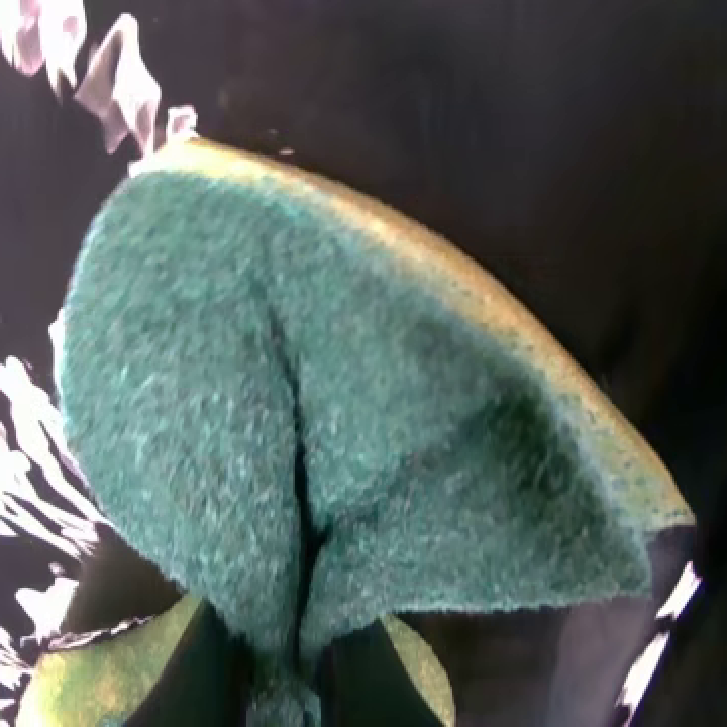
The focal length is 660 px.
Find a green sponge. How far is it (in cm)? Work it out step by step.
Location: (358, 455)
Endpoints: (148, 556), (507, 294)
Size in pixels = √((507 − 148)² + (556 − 294)²) = 444 px
True size ≈ 5.8 cm
Distance = focal length × true size ÷ size in pixels = 660 × 5.8 ÷ 444 = 8.6 cm
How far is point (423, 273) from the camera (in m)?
0.078
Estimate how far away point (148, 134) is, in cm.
8.6
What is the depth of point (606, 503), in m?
0.087
